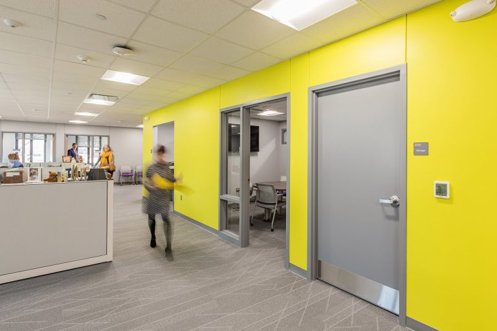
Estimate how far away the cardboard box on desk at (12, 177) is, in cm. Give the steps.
Endpoints: (2, 177), (23, 177)
Physical size ≈ 27.5 cm
Size in pixels = 23 - 2 = 21 px
Focal length ≈ 260 px
Depth = focal length · physical size / size in pixels = 260 · 27.5 / 21 = 340.5 cm
